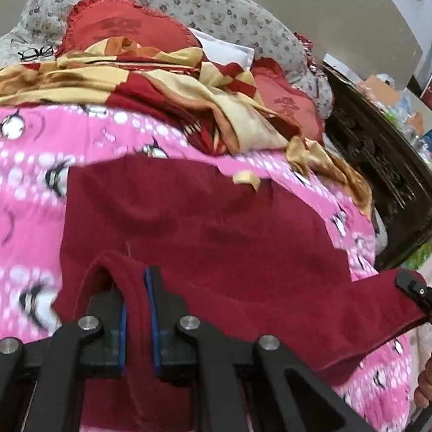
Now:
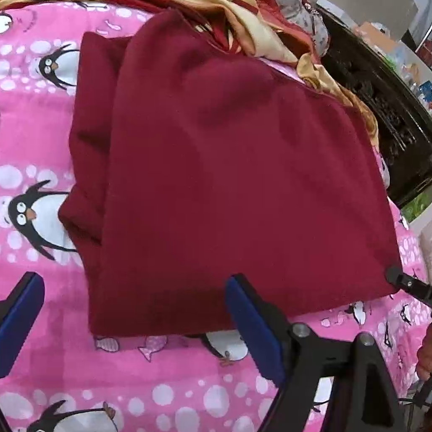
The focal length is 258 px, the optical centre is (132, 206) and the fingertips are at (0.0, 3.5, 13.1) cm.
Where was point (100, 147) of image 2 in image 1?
[81, 263]
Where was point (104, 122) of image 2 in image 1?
[88, 243]
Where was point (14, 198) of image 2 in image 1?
[23, 292]
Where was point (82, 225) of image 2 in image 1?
[65, 316]
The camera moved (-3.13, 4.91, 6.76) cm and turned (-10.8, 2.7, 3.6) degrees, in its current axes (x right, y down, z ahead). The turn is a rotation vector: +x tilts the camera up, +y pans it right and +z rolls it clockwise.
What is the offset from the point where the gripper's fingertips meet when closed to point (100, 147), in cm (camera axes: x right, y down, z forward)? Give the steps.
Same point in image 1: (81, 263)
Lens distortion: small
Without the rotation = (81, 263) rotated by (10.8, -2.7, -3.6) degrees = (72, 217)
Disparity in y = 217 - 147 = 70 px
Pixels from centre = 217 - 206 = 11 px
Depth = (focal length * move down - pixels from centre * move ahead) / disparity = (258 * 4.91 - 11 * 6.76) / 70 = (1266.78 - 74.36) / 70 = 1192.42 / 70 = 17.0 cm
Right of the camera = (x - centre x) * depth / focal length = (100 - 132) * 17.0 / 258 = -2.1 cm
Down from the camera = (y - centre y) * depth / focal length = (147 - 206) * 17.0 / 258 = -3.9 cm
From the fingertips = (right, down, depth) - fingertips = (-2.1, -3.9, 17.0) - (0.0, 3.5, 13.1) = (-2.1, -7.4, 3.9) cm
Would closing now pinch that exact spot? no
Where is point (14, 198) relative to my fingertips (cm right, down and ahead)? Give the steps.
Same point in image 1: (23, 292)
Lens distortion: too large to triangulate
Depth: about 15.1 cm
Right of the camera: about -7.5 cm
Down from the camera: about -0.4 cm
From the fingertips = (right, down, depth) - fingertips = (-7.5, -0.4, 15.1) - (0.0, 3.5, 13.1) = (-7.5, -3.9, 2.0) cm
Would closing now pinch that exact spot? no
